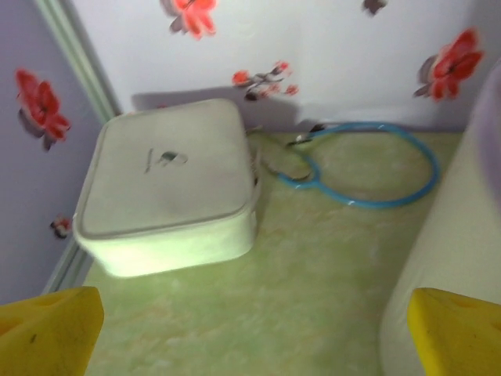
For the fingers to line up with the box at (168, 184), the hand should shift 0.113 m left.
The gripper's remaining advance to be level with the box at (168, 184) is 0.280 m.
